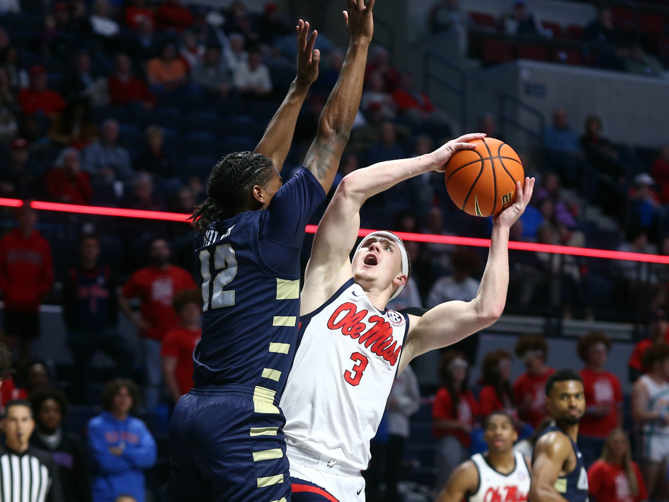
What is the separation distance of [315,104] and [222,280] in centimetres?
981

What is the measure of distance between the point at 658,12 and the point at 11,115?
48.5 feet

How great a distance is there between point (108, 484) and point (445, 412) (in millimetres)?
3201

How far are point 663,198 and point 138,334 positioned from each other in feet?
30.9

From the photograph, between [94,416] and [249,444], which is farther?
[94,416]

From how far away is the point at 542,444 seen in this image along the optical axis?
19.8 feet

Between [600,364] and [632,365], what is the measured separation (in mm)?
1129

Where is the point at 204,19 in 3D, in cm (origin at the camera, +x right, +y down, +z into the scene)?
(-208, -368, 1438)

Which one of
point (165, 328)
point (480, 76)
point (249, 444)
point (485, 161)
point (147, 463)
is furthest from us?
point (480, 76)

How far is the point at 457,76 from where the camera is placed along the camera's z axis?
17.4 metres

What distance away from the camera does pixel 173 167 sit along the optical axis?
10936 millimetres

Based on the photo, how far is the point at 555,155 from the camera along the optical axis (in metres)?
15.4

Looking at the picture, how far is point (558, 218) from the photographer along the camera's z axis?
12885mm

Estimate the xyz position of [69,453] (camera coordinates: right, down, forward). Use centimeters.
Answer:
(-210, 160, 715)

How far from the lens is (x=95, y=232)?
9694mm

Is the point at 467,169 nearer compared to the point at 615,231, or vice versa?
the point at 467,169

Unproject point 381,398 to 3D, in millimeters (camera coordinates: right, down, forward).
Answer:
(203, 641, 3934)

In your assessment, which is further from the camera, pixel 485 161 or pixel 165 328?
pixel 165 328

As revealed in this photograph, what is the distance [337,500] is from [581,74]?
14.6 metres

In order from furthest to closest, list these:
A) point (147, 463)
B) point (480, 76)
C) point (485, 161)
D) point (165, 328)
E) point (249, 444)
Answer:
point (480, 76) → point (165, 328) → point (147, 463) → point (485, 161) → point (249, 444)

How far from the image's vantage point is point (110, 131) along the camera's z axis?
10303 millimetres

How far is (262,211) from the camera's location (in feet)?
11.0

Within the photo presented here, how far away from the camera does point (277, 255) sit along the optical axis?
10.8 feet
